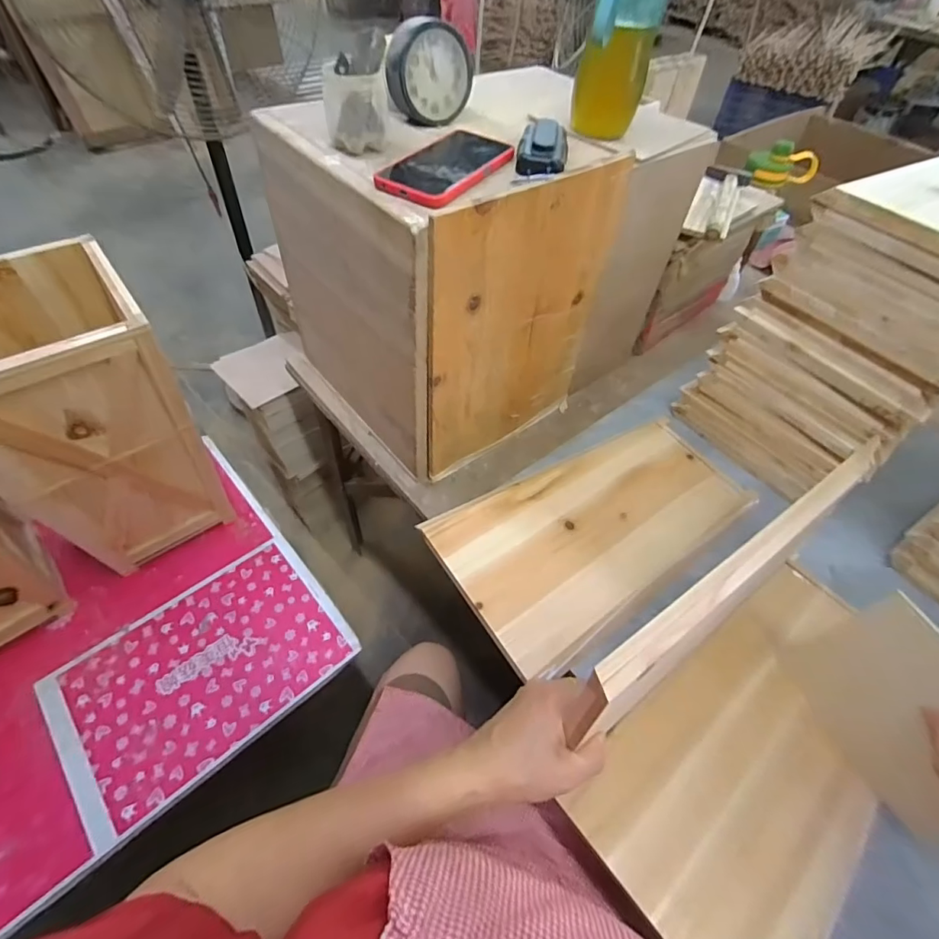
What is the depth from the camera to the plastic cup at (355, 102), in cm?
49.9
